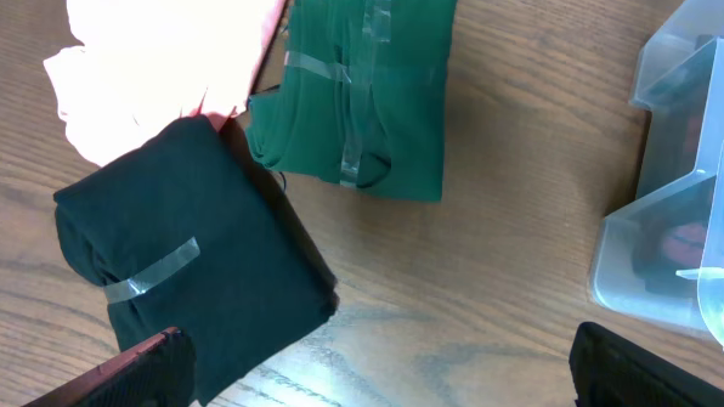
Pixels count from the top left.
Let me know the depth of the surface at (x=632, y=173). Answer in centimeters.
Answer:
31
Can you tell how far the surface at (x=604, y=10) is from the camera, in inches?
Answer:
13
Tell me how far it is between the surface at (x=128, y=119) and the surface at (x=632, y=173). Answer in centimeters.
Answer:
39
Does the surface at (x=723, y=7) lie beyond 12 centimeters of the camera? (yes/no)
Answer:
Yes.
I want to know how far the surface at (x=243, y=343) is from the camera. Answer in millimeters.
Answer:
249
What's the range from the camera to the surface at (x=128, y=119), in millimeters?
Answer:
292
